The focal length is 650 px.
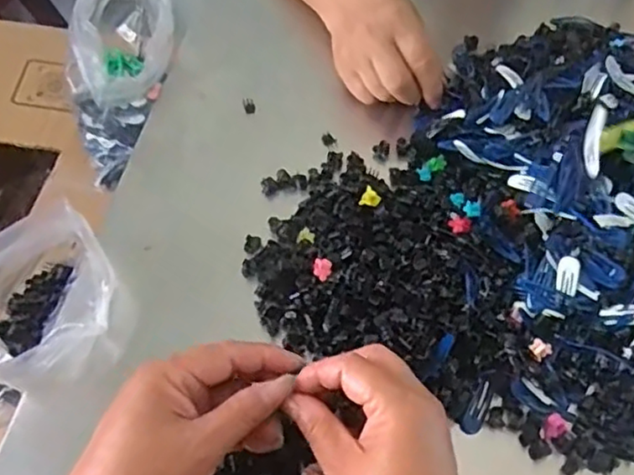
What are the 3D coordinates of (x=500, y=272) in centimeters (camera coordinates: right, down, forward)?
(12.8, 2.5, 44.4)

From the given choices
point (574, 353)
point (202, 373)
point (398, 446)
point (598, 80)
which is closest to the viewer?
point (398, 446)

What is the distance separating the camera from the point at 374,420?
0.32 m

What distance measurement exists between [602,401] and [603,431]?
0.02 meters

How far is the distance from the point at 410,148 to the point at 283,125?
11.3 cm

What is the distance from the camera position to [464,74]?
0.57 meters

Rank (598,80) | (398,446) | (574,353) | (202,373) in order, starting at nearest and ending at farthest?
(398,446) < (202,373) < (574,353) < (598,80)

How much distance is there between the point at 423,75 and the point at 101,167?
0.32m

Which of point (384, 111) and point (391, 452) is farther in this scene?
point (384, 111)

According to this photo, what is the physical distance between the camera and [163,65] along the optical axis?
60.0 centimetres

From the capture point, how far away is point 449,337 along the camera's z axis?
414 mm

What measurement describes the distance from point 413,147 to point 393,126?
4.5 centimetres

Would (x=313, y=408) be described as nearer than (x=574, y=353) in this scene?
Yes

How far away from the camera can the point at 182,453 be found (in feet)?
1.03

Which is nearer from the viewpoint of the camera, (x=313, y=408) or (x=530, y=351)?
(x=313, y=408)

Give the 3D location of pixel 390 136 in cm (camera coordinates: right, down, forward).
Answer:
(6.4, -8.8, 56.4)

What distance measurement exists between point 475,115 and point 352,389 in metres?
0.26

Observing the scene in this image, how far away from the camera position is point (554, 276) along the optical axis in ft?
1.40

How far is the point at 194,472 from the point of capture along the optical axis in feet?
1.05

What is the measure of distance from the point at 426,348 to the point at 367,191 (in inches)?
5.19

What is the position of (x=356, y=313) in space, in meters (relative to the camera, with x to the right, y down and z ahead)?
(0.026, 0.050, 0.425)

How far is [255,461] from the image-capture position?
0.38 metres

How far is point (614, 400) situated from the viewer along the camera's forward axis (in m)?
0.39
